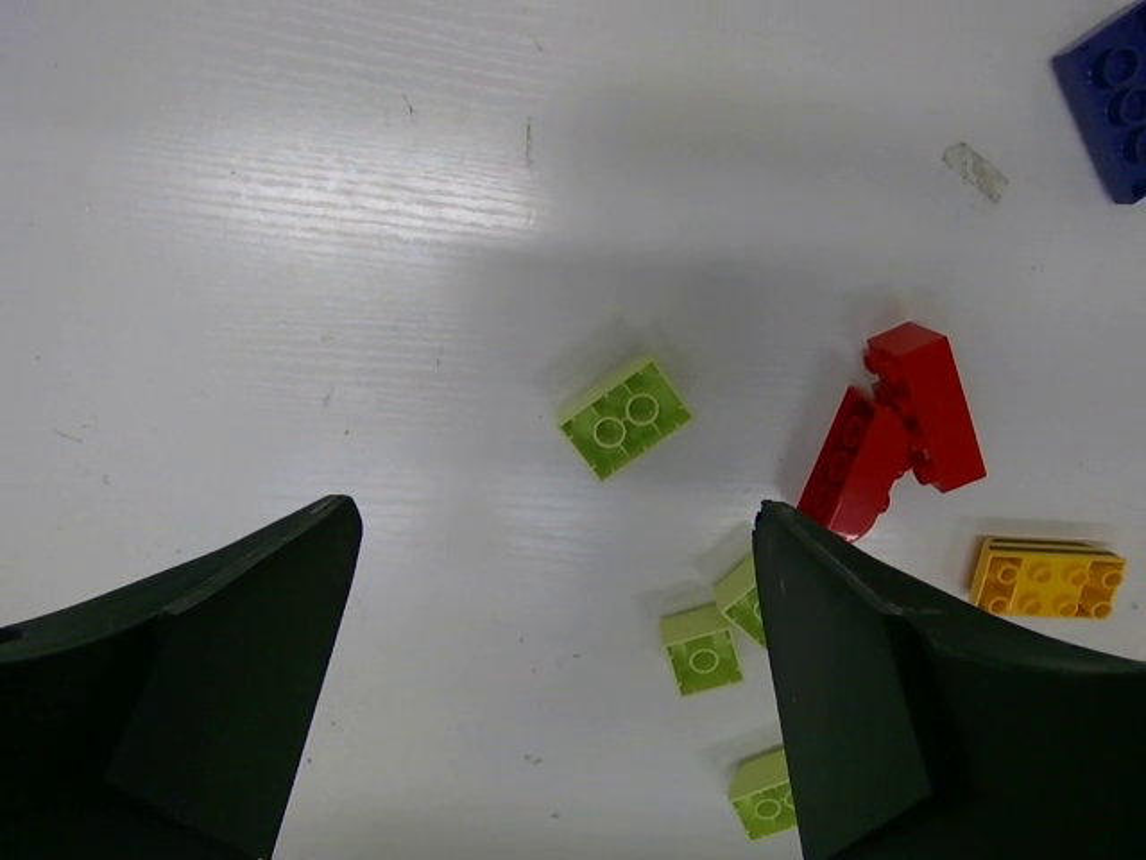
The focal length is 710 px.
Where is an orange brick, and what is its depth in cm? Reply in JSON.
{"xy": [1048, 577], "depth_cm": 30.9}
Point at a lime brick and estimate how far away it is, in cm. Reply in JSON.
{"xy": [624, 416], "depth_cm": 28.3}
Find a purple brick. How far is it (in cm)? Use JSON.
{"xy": [1114, 90], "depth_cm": 25.7}
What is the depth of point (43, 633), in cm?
7.7
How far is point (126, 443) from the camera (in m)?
0.303
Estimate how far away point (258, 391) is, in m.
0.296
